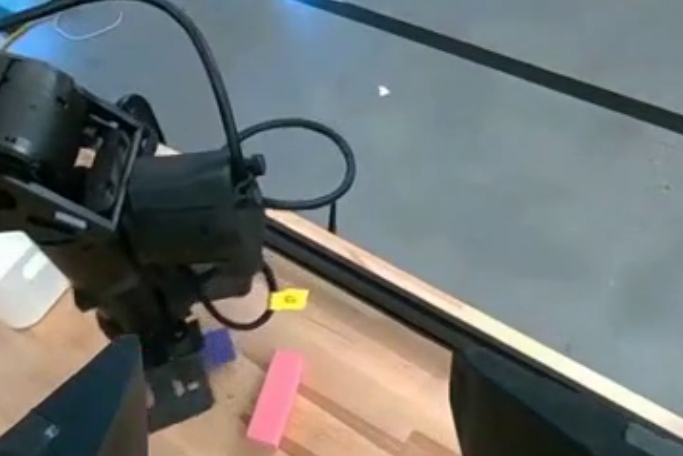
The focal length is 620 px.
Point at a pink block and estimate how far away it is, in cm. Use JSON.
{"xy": [275, 403], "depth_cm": 47.4}
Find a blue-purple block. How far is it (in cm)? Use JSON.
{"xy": [220, 348], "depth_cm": 50.5}
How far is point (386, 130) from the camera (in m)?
1.803
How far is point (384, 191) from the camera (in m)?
1.679
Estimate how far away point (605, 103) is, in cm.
176.2
